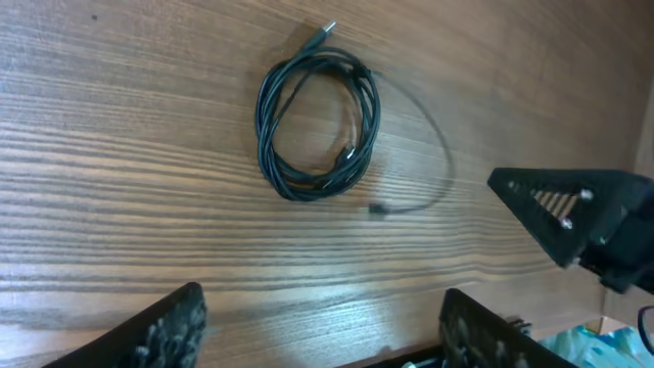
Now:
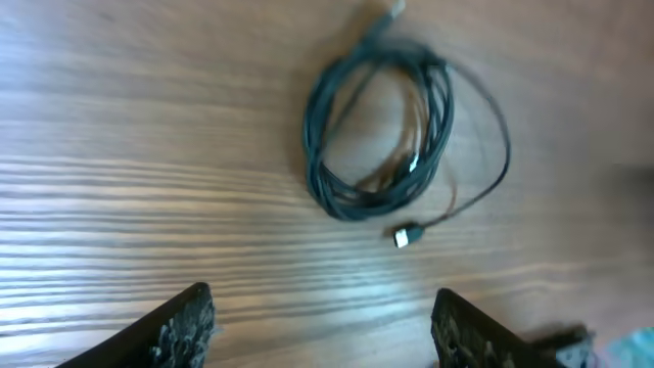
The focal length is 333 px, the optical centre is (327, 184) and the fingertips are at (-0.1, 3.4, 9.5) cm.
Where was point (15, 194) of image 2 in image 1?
[2, 157]
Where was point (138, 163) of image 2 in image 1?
[112, 137]
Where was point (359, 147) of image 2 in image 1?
[303, 138]
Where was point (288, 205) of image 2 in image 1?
[244, 184]
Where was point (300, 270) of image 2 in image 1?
[254, 245]
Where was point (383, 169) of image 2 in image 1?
[325, 158]
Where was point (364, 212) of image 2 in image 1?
[310, 194]
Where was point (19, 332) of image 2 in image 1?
out of view
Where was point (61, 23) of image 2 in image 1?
[55, 19]
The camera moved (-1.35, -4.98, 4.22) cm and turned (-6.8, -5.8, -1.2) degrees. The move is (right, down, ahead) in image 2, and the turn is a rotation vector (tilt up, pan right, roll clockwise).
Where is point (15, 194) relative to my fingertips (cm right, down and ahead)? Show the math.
In image 1: (2, 157)
Lens distortion: small
Corrected for the turn = (2, 157) rotated by (6.8, 5.8, 1.2) degrees = (58, 115)
Disparity in y = 115 - 194 = -79 px
Pixels from centre = 115 - 184 = -69 px
Depth = (focal length × move down - pixels from centre × move ahead) / disparity = (333 × (-4.98) - (-69) × 4.22) / (-79) = (-1658.34 - (-291.18)) / (-79) = -1367.16 / (-79) = 17.3 cm
Right of the camera ≈ -16.5 cm
Down from the camera ≈ 0.5 cm
From the fingertips = (right, down, depth) - fingertips = (-16.5, 0.5, 17.3) - (-0.1, 3.4, 9.5) = (-16.4, -2.9, 7.8) cm
Would the fingertips close on that exact spot? no
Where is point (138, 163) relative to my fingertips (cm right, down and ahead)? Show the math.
In image 1: (112, 137)
Lens distortion: small
Corrected for the turn = (112, 137) rotated by (6.8, 5.8, 1.2) degrees = (154, 96)
Disparity in y = 96 - 163 = -67 px
Pixels from centre = 96 - 184 = -88 px
Depth = (focal length × move down - pixels from centre × move ahead) / disparity = (333 × (-4.98) - (-88) × 4.22) / (-67) = (-1658.34 - (-371.36)) / (-67) = -1286.98 / (-67) = 19.2 cm
Right of the camera ≈ -11.0 cm
Down from the camera ≈ -1.3 cm
From the fingertips = (right, down, depth) - fingertips = (-11.0, -1.3, 19.2) - (-0.1, 3.4, 9.5) = (-10.9, -4.7, 9.7) cm
Would the fingertips close on that exact spot? no
